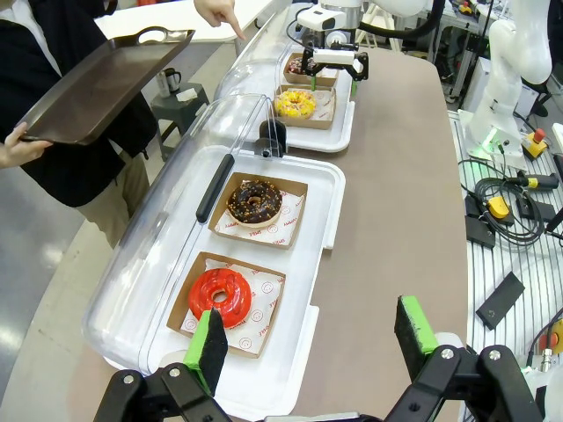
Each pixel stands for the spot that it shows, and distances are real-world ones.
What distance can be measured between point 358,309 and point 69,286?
5.197 ft

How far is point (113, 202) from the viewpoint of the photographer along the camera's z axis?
88.7 centimetres

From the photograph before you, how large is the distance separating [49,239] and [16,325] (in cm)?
57.4

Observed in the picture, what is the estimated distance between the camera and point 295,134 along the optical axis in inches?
26.47

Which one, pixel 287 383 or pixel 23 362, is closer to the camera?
pixel 287 383

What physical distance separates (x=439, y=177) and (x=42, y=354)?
1.833 metres

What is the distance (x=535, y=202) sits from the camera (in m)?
0.707

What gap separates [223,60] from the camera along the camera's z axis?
2.536 metres

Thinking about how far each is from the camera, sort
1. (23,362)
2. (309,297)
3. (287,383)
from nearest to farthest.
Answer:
(287,383)
(309,297)
(23,362)

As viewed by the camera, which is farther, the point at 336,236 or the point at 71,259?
the point at 71,259

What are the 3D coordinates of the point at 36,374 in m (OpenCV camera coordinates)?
(-1.241, 0.813, 1.119)

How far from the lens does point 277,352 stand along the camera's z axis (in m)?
0.418

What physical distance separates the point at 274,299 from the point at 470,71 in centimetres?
225.4

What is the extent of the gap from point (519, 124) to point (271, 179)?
2253mm

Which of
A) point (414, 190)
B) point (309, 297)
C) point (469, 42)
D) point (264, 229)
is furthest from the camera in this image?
point (469, 42)

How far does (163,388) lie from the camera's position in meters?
0.089

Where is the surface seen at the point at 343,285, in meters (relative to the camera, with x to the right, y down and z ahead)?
(0.098, 0.110, 0.483)

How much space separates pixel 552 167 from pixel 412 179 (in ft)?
2.292

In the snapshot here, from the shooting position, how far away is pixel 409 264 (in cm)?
49.9

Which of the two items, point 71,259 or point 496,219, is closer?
point 496,219

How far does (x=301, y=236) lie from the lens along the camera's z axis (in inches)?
20.72

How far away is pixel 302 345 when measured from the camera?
1.336 feet

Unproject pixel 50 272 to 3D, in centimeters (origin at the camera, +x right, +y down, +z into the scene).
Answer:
(-130.0, 32.7, 144.8)
